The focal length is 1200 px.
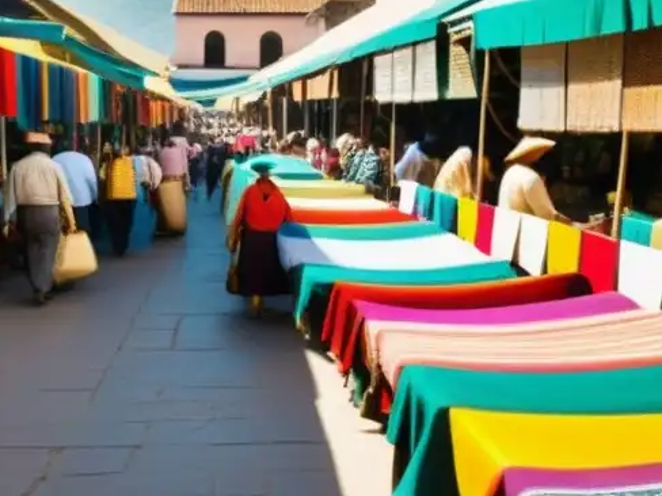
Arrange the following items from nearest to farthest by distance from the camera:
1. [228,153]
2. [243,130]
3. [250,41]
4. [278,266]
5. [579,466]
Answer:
[579,466] → [278,266] → [228,153] → [243,130] → [250,41]

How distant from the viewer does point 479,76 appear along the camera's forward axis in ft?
36.5

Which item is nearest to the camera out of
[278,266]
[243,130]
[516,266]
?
[516,266]

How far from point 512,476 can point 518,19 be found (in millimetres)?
6404

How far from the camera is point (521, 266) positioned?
27.0 ft

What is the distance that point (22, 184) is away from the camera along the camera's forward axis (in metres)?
10.5

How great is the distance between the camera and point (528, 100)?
33.1 ft

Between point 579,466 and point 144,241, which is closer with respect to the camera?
point 579,466

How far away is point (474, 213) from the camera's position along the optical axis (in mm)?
9501

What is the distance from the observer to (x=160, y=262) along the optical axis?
1420 cm

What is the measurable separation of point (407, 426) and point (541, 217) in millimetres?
4708

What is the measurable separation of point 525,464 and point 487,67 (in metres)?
7.18

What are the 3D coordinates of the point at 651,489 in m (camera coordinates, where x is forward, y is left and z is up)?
(3.04, -0.81, -0.61)

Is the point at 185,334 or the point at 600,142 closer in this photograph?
the point at 185,334

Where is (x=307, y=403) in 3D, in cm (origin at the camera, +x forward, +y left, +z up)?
(711, 14, -92)

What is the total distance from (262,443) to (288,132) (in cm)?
2731

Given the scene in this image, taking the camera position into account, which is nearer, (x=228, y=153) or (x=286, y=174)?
(x=286, y=174)

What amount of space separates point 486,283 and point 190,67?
173 feet

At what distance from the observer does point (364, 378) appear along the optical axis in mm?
6447

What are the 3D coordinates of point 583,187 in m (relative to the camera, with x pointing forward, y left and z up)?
(13.93, -2.91, 0.69)

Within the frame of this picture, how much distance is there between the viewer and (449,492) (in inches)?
143

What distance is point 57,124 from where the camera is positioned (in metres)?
17.7

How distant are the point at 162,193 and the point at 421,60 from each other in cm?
562
